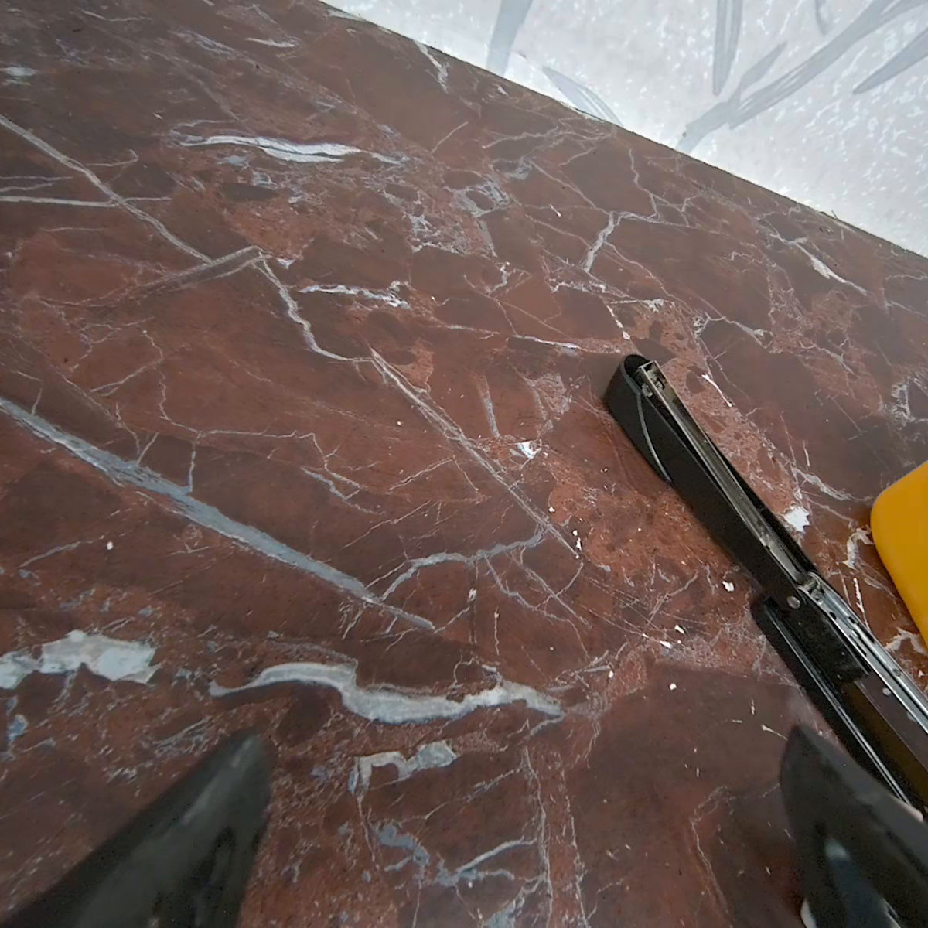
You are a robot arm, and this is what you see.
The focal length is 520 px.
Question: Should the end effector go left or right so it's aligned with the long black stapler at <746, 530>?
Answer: Going by the photo, right.

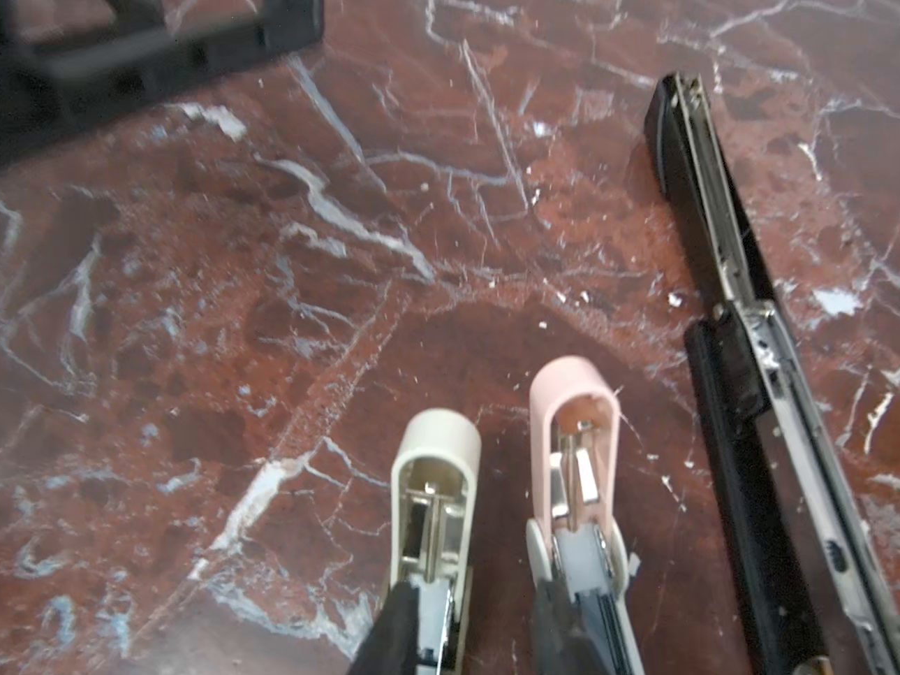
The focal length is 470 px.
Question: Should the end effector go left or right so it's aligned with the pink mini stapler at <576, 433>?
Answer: Going by the photo, right.

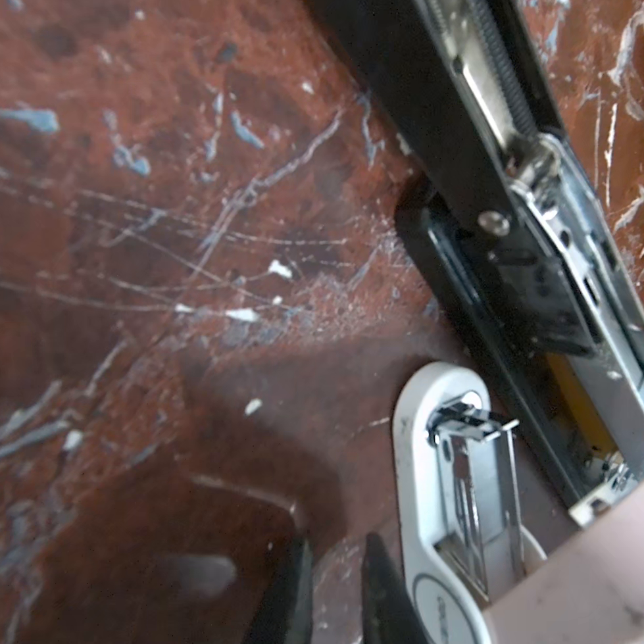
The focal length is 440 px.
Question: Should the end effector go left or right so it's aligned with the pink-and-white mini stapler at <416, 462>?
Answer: Going by the photo, right.

